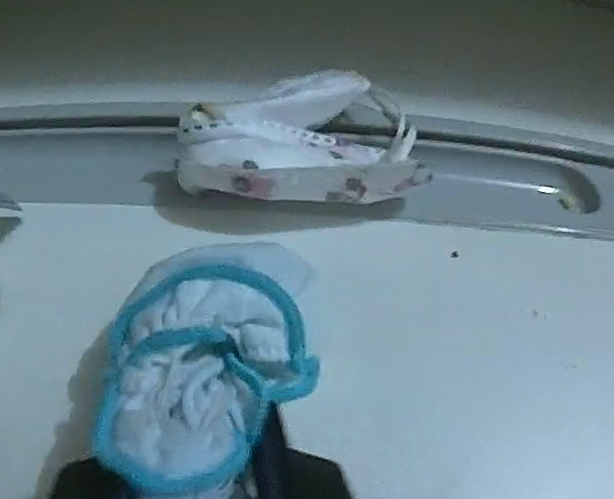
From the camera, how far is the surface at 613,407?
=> Close to 14.2 centimetres.
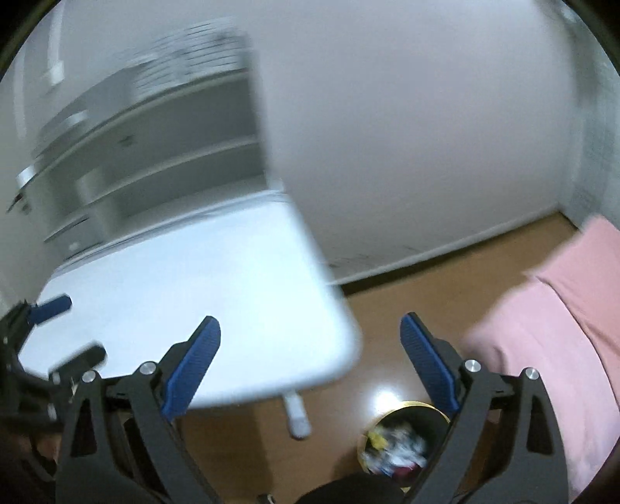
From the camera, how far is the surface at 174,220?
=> Close to 49.6 centimetres.
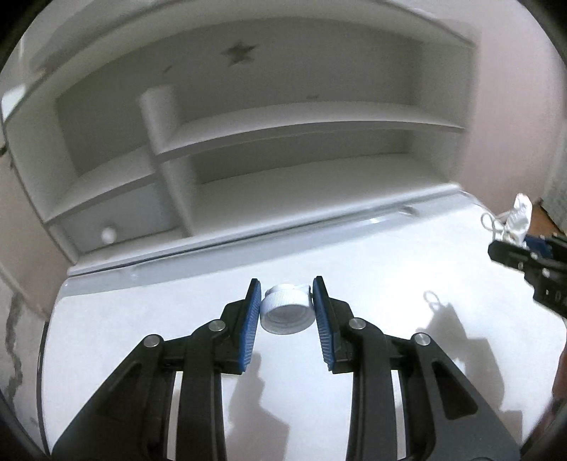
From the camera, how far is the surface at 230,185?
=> Close to 38.0 centimetres.
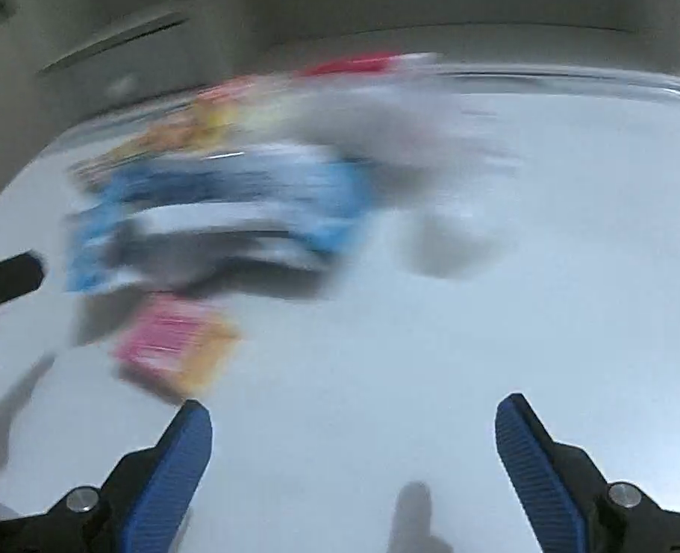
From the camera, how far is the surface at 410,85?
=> Close to 20.9 centimetres.
